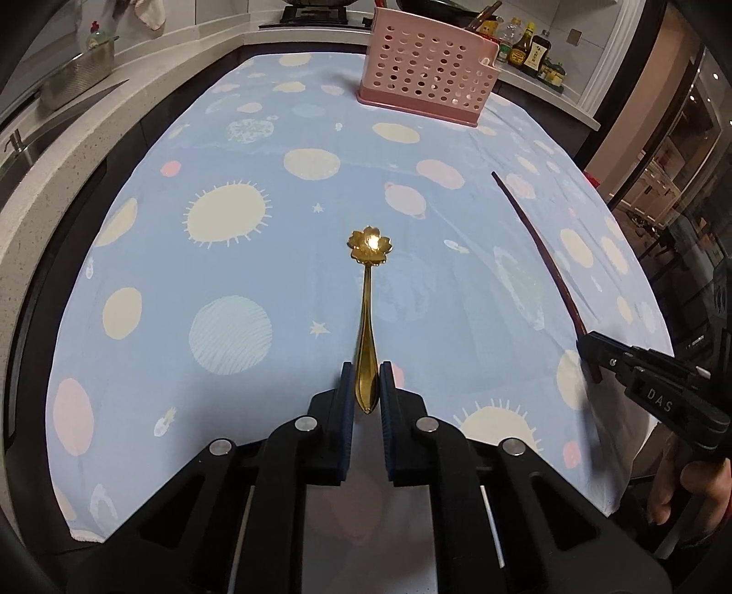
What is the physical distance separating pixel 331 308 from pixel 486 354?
0.10 m

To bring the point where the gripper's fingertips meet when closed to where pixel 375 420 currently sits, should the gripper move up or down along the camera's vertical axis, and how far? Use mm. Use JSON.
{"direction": "down", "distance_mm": 26}

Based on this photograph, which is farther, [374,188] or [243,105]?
[243,105]

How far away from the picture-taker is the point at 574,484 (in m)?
0.12

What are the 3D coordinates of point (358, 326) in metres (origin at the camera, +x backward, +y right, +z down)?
(-0.155, -0.005, 0.016)

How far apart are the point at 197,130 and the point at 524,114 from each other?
26.02 inches

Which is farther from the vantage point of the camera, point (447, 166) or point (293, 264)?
point (447, 166)

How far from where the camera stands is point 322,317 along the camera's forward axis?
0.15m

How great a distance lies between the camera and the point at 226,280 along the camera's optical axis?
15.4cm

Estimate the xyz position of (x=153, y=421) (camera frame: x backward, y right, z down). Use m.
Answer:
(-0.104, -0.110, 0.065)

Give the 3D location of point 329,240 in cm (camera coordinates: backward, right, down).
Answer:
(-18.1, -2.5, -3.7)

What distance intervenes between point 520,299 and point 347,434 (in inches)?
6.43

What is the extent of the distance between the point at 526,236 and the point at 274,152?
0.24 metres

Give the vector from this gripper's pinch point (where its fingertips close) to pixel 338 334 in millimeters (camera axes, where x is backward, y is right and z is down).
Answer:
(-20, -15, -14)

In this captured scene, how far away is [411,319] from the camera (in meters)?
0.16

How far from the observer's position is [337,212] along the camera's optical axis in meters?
0.20

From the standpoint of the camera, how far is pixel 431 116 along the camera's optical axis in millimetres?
329

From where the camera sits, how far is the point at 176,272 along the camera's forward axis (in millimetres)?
149

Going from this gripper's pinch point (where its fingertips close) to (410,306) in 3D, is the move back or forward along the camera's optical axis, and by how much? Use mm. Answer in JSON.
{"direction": "forward", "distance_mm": 36}

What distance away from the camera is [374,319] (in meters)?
0.16

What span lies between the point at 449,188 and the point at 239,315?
0.20 meters

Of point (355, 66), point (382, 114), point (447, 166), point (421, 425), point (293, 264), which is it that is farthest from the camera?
point (355, 66)

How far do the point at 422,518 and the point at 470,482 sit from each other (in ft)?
0.27

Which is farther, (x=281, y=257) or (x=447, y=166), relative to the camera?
(x=447, y=166)

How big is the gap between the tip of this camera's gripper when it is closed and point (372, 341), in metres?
0.02

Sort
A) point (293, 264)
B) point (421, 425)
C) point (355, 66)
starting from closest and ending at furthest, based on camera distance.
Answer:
1. point (421, 425)
2. point (293, 264)
3. point (355, 66)

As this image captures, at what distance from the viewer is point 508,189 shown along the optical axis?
0.861 feet
